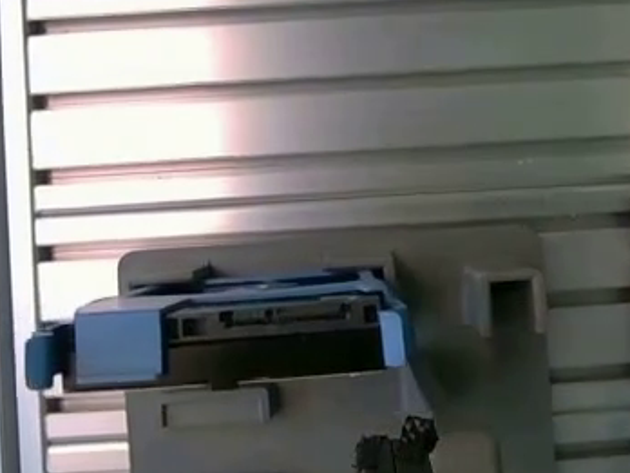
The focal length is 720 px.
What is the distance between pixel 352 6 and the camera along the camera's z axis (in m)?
0.37

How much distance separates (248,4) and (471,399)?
0.776 ft

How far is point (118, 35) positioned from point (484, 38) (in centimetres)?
19.4

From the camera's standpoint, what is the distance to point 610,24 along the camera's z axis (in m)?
0.37

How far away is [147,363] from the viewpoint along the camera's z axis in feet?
0.72

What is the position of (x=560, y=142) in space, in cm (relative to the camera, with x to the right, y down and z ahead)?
(13.0, -5.0, 37.0)

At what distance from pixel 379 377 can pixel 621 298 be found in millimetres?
135

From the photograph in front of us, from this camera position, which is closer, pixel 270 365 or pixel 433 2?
pixel 270 365

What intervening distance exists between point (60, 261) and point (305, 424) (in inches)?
6.03

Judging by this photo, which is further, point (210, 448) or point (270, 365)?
point (210, 448)

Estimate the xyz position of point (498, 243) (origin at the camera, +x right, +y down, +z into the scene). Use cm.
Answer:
(9.6, 0.4, 36.9)

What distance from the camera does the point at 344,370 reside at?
223 millimetres

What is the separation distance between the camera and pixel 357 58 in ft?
1.22

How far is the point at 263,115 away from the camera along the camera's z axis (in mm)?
376

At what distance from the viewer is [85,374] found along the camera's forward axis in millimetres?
221

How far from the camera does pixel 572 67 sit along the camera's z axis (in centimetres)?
36.8

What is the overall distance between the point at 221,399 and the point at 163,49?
183 mm

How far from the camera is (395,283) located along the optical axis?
14.16 inches

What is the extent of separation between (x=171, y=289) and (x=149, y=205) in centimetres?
5.6

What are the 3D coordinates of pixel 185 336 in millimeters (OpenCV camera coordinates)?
(-40, 30, 225)
